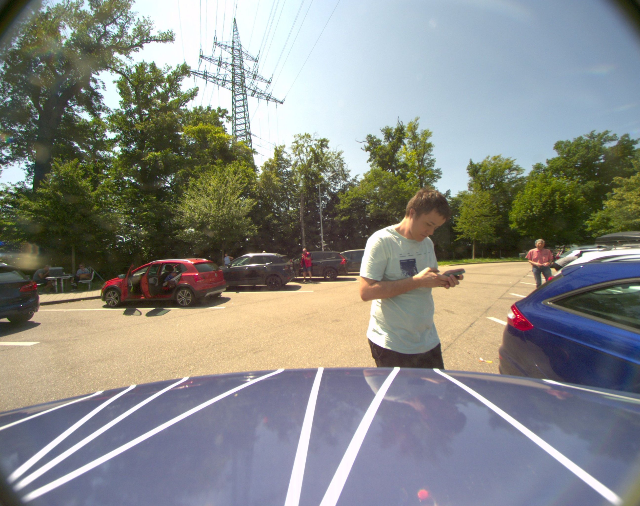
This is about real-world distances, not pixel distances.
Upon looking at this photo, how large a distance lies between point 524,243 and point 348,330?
166ft

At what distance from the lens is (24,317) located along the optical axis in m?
5.25

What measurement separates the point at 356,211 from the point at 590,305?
102ft

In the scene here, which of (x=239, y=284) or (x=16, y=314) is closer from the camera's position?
(x=16, y=314)

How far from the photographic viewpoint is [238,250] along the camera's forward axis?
21.6 metres

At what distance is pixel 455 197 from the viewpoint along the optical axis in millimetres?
41965

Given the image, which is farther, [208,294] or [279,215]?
[279,215]

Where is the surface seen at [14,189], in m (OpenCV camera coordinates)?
(-24.85, -5.32, 18.20)

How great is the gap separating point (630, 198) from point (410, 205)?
16.4 meters

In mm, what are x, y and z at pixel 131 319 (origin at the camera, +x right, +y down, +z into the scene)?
(-5311, 1779, 6282)

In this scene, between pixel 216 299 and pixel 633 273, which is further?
pixel 216 299

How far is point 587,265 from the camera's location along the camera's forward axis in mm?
3492

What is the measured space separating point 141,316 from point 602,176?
242 feet

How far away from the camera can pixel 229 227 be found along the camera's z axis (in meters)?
16.0

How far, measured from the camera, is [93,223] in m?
12.2

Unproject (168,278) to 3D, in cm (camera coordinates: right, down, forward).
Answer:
(-487, 75, 718)

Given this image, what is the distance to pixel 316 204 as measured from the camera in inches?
1136

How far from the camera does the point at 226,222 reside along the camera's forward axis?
1581 cm

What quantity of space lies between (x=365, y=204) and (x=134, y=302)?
28392mm

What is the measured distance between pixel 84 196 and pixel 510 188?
5351cm

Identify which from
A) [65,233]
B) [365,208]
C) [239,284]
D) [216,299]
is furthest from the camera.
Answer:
[365,208]

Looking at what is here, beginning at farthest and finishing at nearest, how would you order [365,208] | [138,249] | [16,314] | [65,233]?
[365,208] → [138,249] → [65,233] → [16,314]

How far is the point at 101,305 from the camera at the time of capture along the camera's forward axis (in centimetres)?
712
